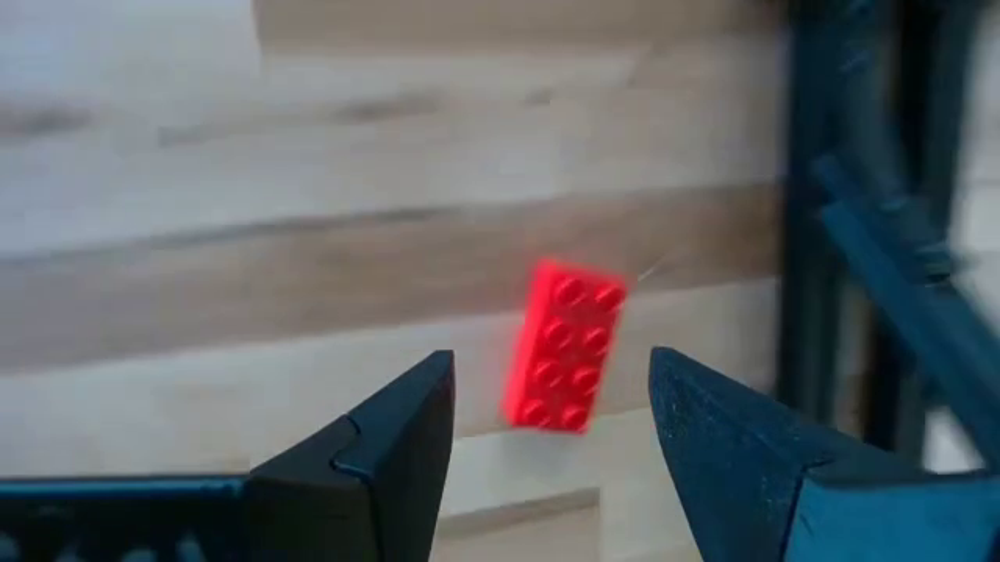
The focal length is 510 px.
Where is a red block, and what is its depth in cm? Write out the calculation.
Location: (578, 295)
Opposite edges: (542, 428), (584, 271)
Apparent span = √((584 - 542)² + (428 - 271)²) = 163 px
True span ≈ 6.4 cm
Depth = focal length · true span / apparent span = 510 · 6.4 / 163 = 20.0 cm
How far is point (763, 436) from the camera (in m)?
0.07
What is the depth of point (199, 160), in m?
0.17
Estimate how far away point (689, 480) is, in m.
0.09
